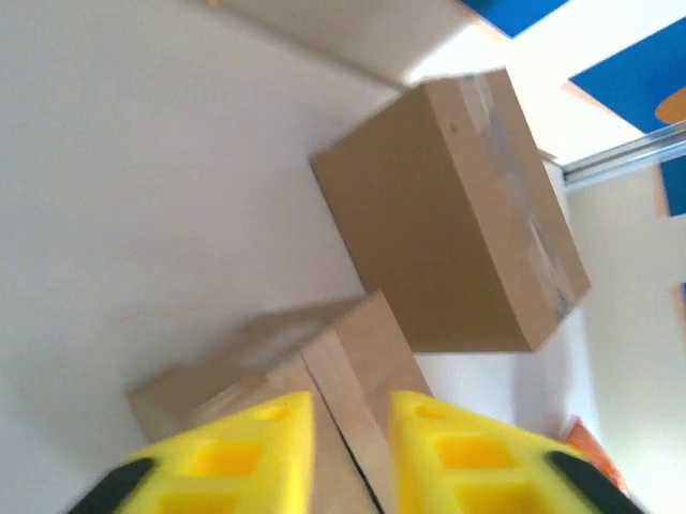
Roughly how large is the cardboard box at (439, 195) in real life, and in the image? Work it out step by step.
Actual size ≈ 22.4 cm
Endpoints: (400, 96), (501, 350)
Size in pixels = √((501 - 400)² + (350 - 96)²) = 273 px
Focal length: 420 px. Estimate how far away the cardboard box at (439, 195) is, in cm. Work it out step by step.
Distance from the camera = focal length · actual size / size in pixels = 420 · 22.4 / 273 = 34.5 cm
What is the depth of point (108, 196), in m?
0.327
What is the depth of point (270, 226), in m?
0.405
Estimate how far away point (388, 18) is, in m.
0.461
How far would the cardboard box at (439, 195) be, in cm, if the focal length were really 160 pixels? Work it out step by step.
Distance from the camera = focal length · actual size / size in pixels = 160 · 22.4 / 273 = 13.1 cm
